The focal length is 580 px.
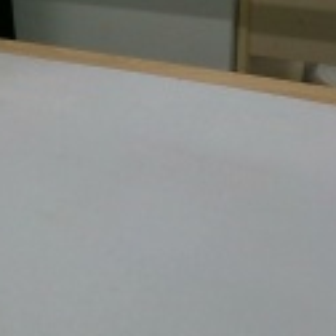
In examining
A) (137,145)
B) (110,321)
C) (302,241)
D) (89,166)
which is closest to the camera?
(110,321)

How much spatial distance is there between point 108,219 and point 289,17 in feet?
4.314

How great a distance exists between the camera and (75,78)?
1.610 feet

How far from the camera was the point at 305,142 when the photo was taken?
0.371m

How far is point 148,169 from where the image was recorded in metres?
0.342

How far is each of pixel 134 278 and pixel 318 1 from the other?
4.379ft

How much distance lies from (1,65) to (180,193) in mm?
281

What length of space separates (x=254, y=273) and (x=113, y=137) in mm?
163

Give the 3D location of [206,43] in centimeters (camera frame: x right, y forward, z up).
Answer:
(10.4, 160.2, 33.4)

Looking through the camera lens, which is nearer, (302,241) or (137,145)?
(302,241)

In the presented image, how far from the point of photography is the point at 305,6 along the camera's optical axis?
1469 mm

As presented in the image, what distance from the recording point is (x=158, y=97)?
0.445 metres

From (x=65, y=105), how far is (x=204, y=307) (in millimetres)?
242

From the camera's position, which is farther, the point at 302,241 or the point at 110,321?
the point at 302,241

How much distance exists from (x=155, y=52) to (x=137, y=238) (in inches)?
57.17

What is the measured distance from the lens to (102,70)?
1.670 ft

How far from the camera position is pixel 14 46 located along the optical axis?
0.609 m

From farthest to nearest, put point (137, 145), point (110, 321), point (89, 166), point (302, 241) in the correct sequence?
point (137, 145)
point (89, 166)
point (302, 241)
point (110, 321)

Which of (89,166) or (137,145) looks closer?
(89,166)

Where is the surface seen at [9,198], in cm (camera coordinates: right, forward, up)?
(-8.6, 31.3, -1.7)

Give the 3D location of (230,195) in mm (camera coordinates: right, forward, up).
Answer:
(34, 314, -16)

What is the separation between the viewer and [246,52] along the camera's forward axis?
1.591m

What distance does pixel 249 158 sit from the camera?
352mm
